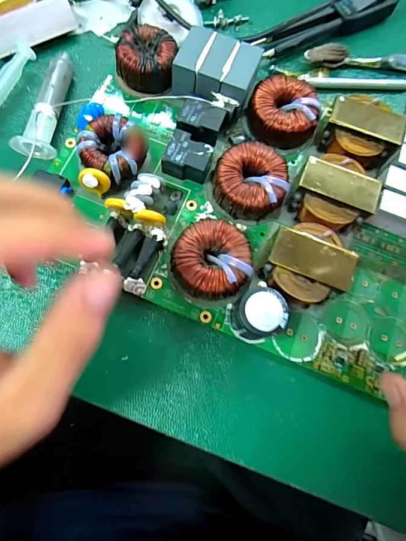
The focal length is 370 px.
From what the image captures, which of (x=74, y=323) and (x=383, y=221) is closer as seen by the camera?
(x=74, y=323)

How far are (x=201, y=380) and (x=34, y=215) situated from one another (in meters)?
0.16

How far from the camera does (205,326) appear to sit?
0.25 metres

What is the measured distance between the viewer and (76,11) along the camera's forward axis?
0.30m

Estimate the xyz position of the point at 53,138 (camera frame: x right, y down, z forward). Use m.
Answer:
(-0.112, -0.099, 0.270)

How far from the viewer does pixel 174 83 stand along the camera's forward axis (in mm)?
272

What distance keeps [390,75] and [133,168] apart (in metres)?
0.23

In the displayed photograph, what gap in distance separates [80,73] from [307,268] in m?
0.24

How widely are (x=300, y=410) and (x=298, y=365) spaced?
2.7 cm

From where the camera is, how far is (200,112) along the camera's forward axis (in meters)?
0.26

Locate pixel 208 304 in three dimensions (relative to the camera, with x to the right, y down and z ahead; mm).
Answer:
(4, 22, 249)

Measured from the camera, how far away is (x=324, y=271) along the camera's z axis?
8.86 inches

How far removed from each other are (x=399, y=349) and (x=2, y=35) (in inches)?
14.39

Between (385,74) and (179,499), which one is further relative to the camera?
(179,499)

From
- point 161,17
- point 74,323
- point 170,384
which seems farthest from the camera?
point 161,17

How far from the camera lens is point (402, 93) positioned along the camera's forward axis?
0.31m

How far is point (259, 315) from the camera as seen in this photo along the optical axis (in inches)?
8.71

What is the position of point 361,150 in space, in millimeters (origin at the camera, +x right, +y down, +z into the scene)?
(108, -83, 258)

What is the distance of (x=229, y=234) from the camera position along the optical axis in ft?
0.77

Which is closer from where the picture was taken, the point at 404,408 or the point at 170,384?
the point at 404,408

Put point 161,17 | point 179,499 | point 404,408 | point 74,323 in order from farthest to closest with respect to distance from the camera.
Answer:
point 179,499
point 161,17
point 404,408
point 74,323

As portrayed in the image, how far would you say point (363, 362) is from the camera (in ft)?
0.82

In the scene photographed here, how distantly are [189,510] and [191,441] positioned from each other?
17.1cm
